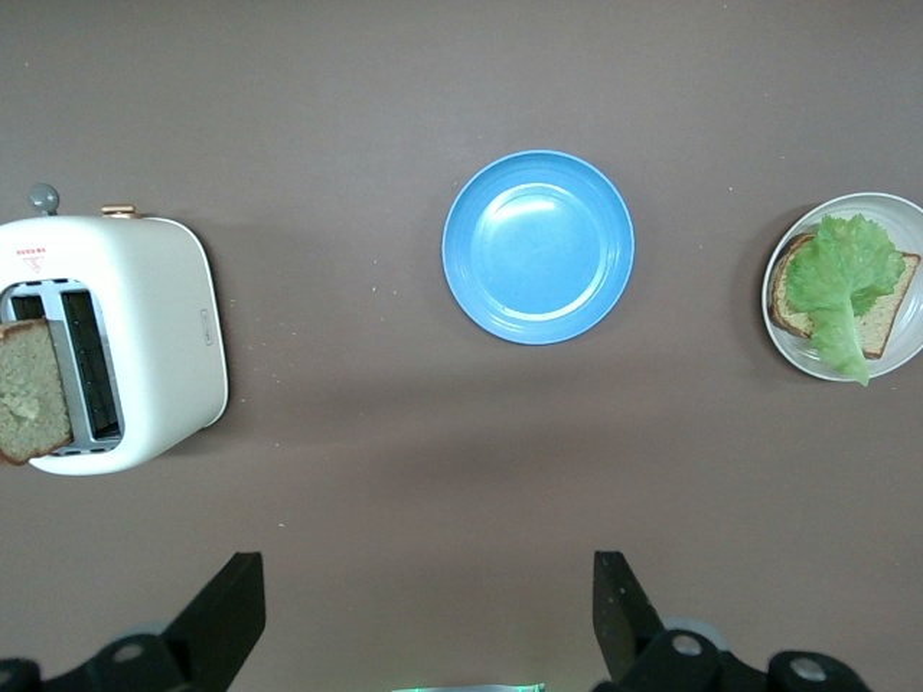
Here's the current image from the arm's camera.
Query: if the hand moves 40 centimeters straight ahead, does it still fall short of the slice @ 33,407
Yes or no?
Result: No.
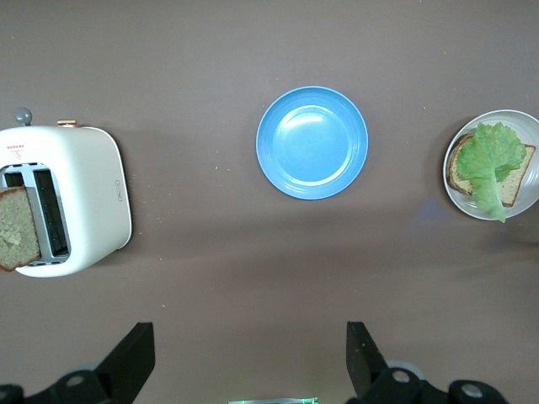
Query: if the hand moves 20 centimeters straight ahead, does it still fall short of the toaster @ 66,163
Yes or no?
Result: Yes.
